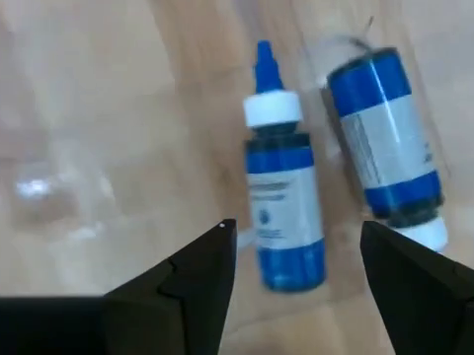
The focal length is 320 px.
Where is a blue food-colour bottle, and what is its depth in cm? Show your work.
Pixel: (279, 153)
Edges: (263, 41), (295, 290)
Span in pixels = √((295 − 263)² + (290 − 41)²) = 251 px
Actual span ≈ 13.1 cm
Distance from the camera = focal length × actual span / span in pixels = 320 × 13.1 / 251 = 16.7 cm
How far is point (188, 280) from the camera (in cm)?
6.5
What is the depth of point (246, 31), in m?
0.187
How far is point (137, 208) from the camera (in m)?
0.203
